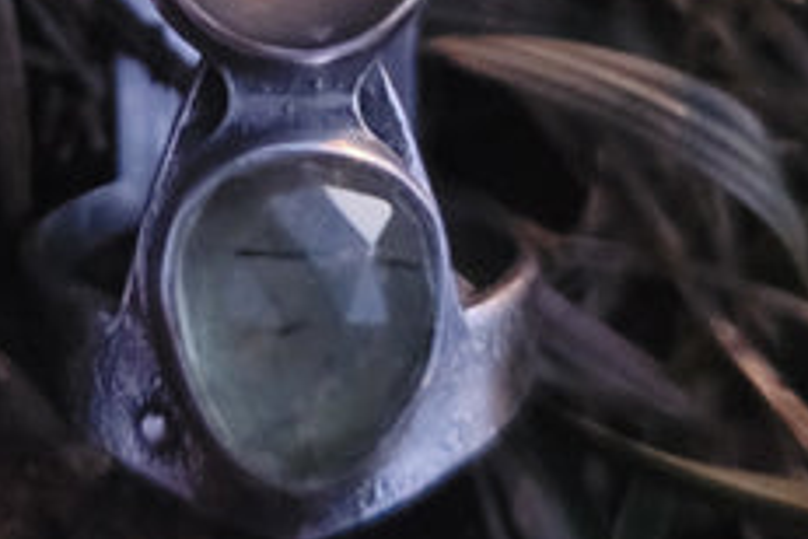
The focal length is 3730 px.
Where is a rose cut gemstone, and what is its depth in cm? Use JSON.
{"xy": [302, 313], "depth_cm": 14.3}
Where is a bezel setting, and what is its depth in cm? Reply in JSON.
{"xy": [201, 369], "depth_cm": 14.2}
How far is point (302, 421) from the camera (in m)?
0.14
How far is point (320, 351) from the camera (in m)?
0.14
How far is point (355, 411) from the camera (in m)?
0.14
